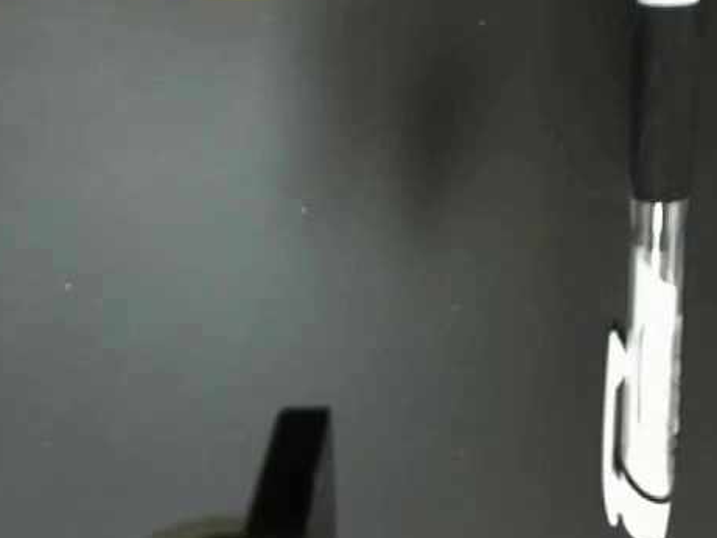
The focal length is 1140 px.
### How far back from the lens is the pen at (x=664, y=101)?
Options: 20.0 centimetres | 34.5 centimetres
20.0 centimetres

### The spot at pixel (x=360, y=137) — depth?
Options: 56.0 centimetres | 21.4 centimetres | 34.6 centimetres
21.4 centimetres

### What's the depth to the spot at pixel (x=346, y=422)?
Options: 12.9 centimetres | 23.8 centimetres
23.8 centimetres

